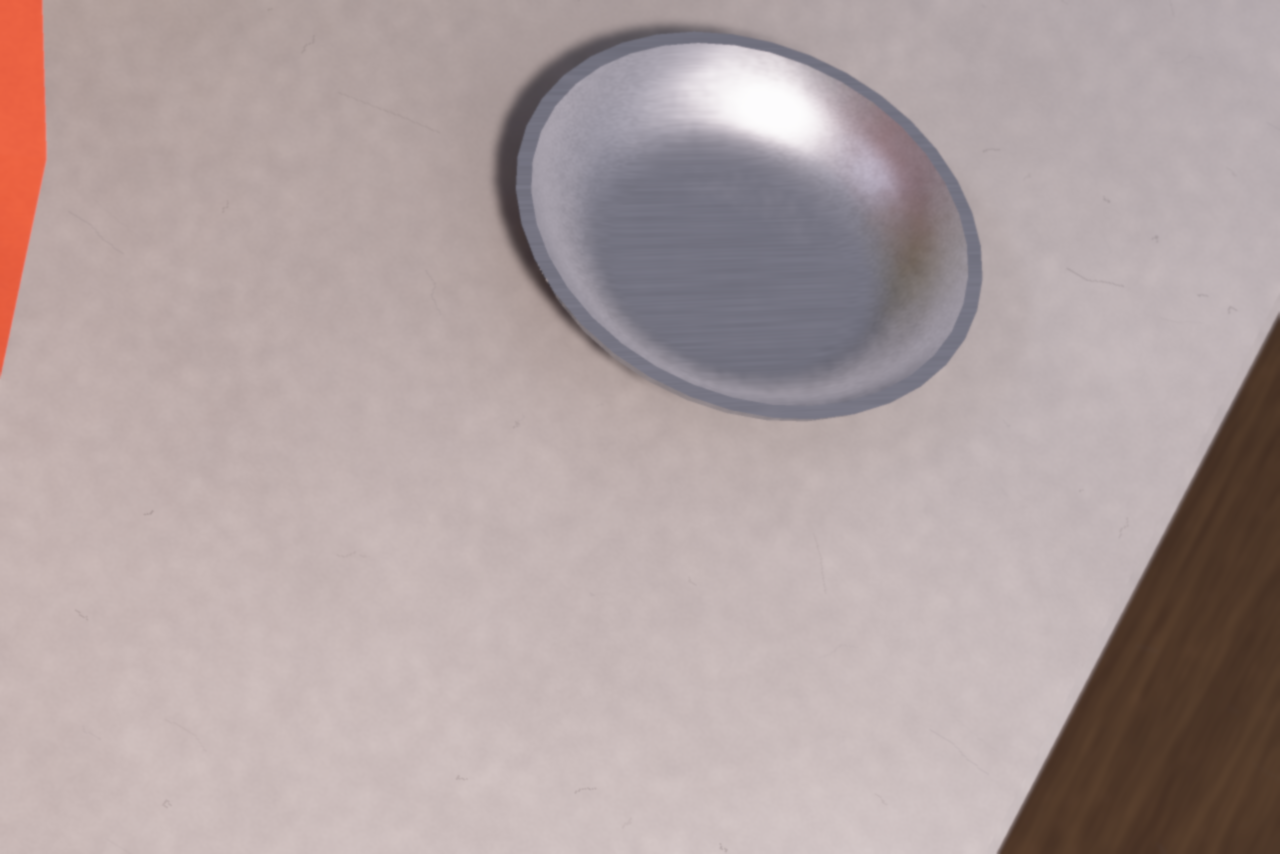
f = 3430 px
Tell which is farther away: the spot at pixel x=1215, y=835 or the spot at pixel x=905, y=815.
The spot at pixel x=1215, y=835 is further.
depth from camera for the bowl seen at x=748, y=226
A rough figure will do.
Somewhere near 68 centimeters.
In three-dimensional space, how far apart are the spot at pixel x=1215, y=835 and the bowl seen at x=748, y=226? A rough figure will do.
approx 116 centimeters
Please estimate how far the spot at pixel x=574, y=93 lies from the spot at pixel x=905, y=815. A rough figure will do.
About 16 centimeters apart.
